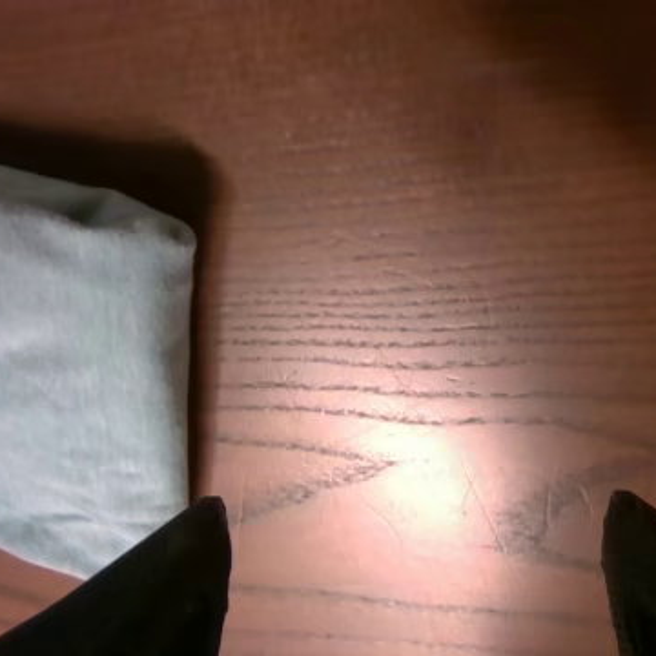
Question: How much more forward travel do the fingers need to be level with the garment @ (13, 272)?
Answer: 8.7 cm.

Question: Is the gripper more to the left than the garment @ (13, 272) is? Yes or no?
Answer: No.

